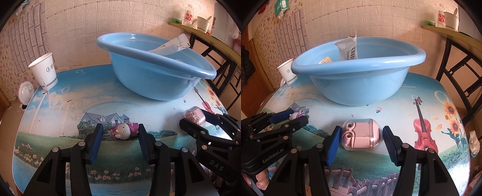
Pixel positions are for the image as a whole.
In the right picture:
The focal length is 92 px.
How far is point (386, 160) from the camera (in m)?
0.099
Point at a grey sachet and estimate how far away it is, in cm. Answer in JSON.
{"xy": [348, 50], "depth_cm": 12.0}
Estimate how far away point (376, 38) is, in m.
0.229
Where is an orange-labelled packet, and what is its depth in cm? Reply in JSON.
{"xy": [325, 60], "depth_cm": 19.3}
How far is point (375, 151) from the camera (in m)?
0.109
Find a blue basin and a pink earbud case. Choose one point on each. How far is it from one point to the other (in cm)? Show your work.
Blue basin: pixel (361, 84), depth ≈ 10.6 cm
Pink earbud case: pixel (361, 136), depth ≈ 10.1 cm
Offset in the image plane ≈ 6.0 cm
Depth offset = 10.6 - 10.1 = 0.5 cm
Total distance = √(offset in the image plane² + depth offset²) = √(6.0² + 0.5²) = 6.0 cm
